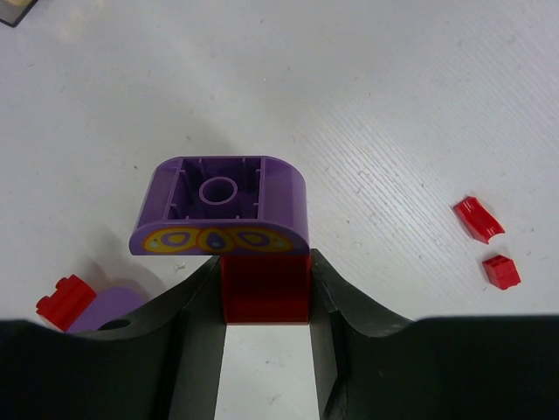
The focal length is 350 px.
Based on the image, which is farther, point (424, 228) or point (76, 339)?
point (424, 228)

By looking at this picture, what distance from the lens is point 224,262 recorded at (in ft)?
0.412

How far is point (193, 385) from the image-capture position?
82 millimetres

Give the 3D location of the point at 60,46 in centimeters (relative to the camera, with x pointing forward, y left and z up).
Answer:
(26.2, 17.0, 12.7)

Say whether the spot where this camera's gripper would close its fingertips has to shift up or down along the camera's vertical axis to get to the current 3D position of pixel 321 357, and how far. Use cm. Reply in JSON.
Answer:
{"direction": "down", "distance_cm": 2.0}

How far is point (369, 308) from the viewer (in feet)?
0.275

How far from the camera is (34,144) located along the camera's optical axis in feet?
0.897

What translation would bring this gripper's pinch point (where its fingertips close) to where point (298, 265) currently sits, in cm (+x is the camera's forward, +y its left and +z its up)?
(-2.4, -1.1, 0.0)

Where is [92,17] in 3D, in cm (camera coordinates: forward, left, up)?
(25.9, 14.3, 14.7)

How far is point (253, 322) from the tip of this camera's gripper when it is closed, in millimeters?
29

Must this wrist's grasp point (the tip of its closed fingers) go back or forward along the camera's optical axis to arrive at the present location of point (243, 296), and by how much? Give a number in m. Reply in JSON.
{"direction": "back", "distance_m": 0.020}

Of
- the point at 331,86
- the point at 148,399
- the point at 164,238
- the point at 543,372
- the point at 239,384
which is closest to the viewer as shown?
the point at 543,372

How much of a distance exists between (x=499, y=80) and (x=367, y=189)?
4.97 inches

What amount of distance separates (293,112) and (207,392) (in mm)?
211

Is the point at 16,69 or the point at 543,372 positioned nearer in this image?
the point at 543,372

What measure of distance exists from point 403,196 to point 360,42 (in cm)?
12.0

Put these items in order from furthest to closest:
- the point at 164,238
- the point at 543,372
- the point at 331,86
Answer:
the point at 331,86, the point at 164,238, the point at 543,372

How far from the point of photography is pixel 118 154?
0.894ft

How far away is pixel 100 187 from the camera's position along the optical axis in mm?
277

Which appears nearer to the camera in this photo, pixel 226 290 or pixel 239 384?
pixel 226 290

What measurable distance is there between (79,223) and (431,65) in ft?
0.998

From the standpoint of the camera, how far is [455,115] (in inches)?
10.22

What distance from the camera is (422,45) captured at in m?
0.253

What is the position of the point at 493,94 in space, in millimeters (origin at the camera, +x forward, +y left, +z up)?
(256, -160, 89)

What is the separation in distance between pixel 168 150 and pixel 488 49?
0.253m

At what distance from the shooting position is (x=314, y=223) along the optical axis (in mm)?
275

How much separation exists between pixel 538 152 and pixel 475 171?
4.9cm
